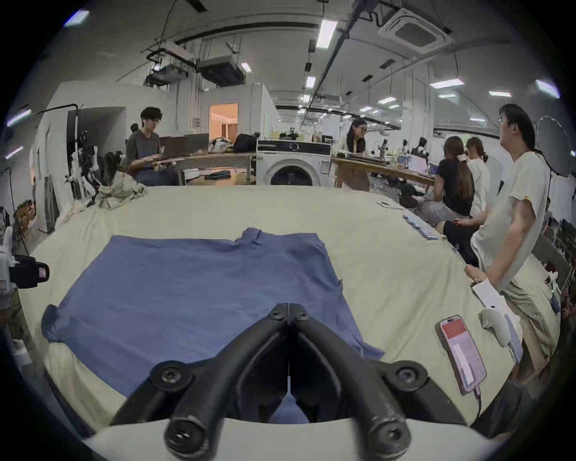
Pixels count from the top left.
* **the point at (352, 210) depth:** 0.66m.
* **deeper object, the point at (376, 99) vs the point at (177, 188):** The point at (376, 99).
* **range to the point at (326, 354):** 0.06m.
